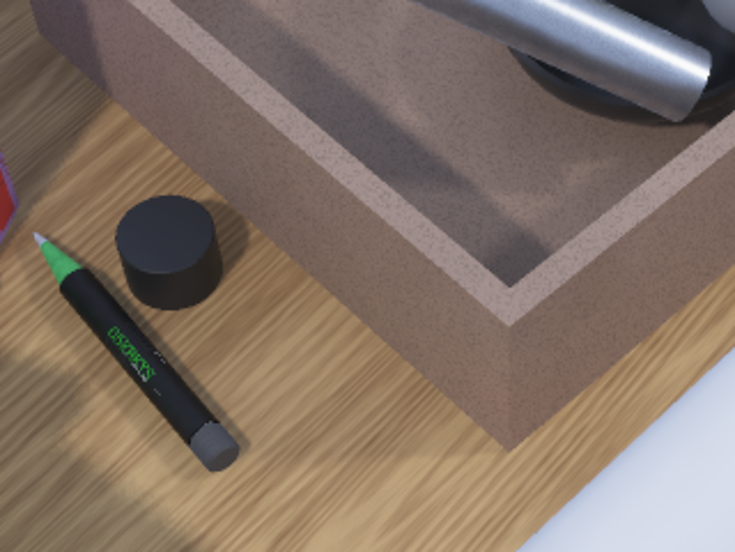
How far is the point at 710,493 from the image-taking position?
35.8 cm

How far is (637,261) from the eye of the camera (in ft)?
2.018

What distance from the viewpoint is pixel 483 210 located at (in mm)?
695

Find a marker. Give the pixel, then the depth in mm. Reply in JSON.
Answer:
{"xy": [141, 359], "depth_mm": 654}

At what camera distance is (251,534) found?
2.058 ft

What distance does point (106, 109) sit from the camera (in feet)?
2.417

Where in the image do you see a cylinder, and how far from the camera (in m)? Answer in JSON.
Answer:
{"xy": [168, 251], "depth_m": 0.667}

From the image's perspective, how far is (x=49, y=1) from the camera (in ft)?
2.390
